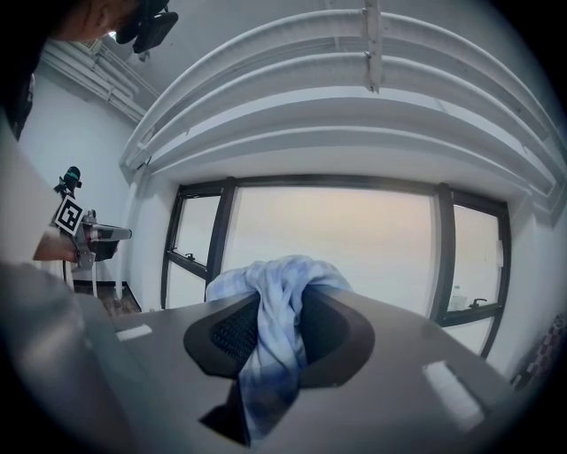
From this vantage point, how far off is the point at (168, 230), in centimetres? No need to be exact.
Estimated at 136 centimetres.
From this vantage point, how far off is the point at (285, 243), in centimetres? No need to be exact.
Estimated at 92 centimetres.
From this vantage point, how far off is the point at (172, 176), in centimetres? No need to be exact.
Estimated at 116 centimetres.
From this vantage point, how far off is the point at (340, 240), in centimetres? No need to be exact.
Estimated at 80 centimetres.
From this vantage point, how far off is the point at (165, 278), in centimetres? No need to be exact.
Estimated at 130 centimetres.
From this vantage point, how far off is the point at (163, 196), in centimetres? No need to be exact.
Estimated at 127 centimetres.
